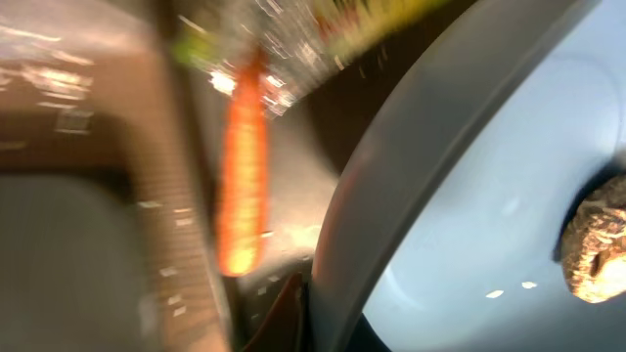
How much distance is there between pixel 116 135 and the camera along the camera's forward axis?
185mm

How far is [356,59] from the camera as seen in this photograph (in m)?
0.19

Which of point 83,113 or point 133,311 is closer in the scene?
point 83,113

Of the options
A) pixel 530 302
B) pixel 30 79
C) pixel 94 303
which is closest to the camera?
pixel 530 302

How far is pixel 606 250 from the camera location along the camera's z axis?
0.425ft

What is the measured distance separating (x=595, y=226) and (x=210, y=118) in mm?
193

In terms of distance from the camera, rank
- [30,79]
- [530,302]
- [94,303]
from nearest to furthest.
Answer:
[530,302] → [30,79] → [94,303]

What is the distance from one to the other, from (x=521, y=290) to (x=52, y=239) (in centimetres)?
26.1

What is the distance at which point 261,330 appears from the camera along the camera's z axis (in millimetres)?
61

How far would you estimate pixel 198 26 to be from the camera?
0.17 meters

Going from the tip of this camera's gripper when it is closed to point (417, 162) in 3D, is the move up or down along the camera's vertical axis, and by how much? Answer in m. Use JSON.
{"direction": "up", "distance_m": 0.036}

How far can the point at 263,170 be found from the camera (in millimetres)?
182

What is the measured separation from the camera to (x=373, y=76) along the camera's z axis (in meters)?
0.19

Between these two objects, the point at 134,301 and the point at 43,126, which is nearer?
the point at 43,126

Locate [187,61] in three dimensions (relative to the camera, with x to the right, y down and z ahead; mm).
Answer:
(-71, -64, 176)

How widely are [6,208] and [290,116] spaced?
17.6 cm

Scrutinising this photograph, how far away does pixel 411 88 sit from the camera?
71 millimetres

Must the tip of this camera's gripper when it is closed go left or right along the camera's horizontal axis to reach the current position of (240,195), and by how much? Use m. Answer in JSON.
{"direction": "left", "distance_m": 0.041}

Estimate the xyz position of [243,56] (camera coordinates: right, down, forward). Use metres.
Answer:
(-0.041, -0.068, 0.178)

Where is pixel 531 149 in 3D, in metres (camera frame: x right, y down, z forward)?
(0.072, -0.009, 0.105)

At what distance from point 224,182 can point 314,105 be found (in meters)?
0.07

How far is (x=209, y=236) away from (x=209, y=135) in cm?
6.6

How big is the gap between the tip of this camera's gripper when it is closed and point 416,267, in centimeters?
4.0

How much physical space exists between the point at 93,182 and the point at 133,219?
1.23 inches

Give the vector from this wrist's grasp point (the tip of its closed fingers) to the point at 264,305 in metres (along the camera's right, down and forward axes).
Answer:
(-0.036, 0.059, 0.132)

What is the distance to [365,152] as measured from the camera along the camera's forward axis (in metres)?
0.07

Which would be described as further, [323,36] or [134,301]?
[134,301]
